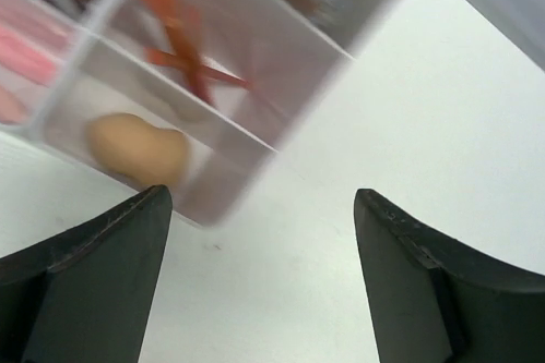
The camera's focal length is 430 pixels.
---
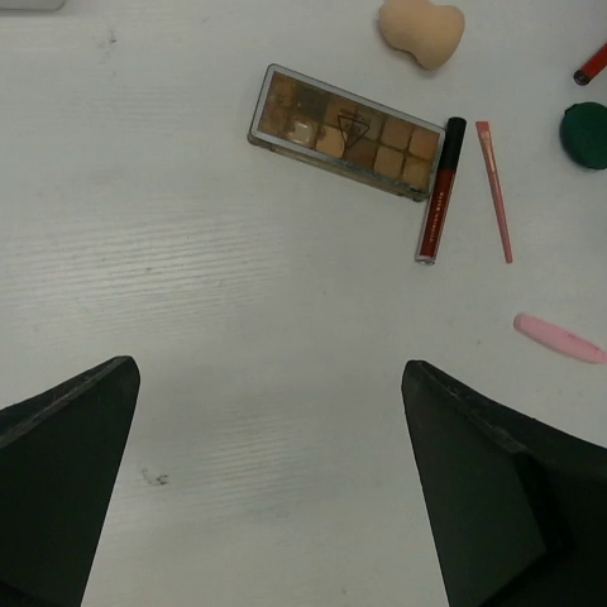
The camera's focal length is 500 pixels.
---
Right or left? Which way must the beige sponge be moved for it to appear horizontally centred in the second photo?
left
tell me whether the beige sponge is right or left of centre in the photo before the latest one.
left
